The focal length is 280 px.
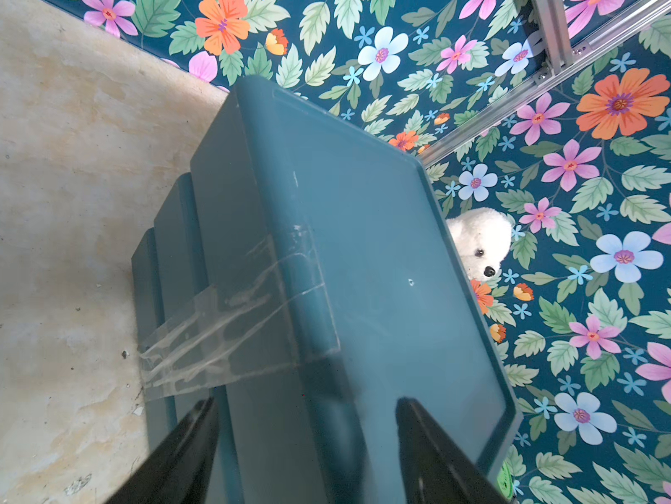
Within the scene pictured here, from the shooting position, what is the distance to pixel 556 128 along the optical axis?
0.64 metres

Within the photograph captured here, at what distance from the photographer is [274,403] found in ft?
0.35

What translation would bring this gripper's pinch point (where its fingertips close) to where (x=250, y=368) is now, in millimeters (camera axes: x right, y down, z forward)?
(-30, -3, 25)

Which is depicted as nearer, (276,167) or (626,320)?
(276,167)

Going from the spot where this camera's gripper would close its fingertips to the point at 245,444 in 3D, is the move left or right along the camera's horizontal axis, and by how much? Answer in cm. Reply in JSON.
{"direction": "left", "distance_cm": 3.2}

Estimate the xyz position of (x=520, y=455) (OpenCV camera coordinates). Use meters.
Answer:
(0.409, 0.424, 0.658)

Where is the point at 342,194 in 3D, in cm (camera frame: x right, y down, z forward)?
(0.3, -2.9, 15.6)

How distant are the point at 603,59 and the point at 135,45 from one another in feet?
2.74

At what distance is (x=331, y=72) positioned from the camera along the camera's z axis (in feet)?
1.64

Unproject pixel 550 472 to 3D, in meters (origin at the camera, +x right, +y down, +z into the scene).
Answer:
(0.449, 0.433, 0.624)

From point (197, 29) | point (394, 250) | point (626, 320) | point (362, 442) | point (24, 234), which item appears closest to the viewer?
point (362, 442)

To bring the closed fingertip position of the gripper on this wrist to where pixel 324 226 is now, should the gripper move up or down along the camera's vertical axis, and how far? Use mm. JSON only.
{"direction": "up", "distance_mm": 62}

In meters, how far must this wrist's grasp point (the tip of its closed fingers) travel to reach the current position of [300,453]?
0.02

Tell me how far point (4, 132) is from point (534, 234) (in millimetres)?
855

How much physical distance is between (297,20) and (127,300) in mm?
418

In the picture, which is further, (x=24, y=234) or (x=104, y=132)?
(x=104, y=132)

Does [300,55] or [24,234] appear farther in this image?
[300,55]

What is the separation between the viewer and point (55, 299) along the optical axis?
0.21m

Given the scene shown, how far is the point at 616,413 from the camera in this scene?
56.6 cm

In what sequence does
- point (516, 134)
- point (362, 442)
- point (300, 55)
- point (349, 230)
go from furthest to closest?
point (516, 134), point (300, 55), point (349, 230), point (362, 442)

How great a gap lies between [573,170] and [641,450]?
49.7 centimetres

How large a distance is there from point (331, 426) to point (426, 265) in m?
0.14

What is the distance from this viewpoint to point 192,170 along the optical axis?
169mm

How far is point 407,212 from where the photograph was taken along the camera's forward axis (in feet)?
0.69

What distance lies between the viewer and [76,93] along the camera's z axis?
0.912 feet

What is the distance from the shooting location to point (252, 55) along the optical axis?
0.43 meters

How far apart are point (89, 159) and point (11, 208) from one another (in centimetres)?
8.0
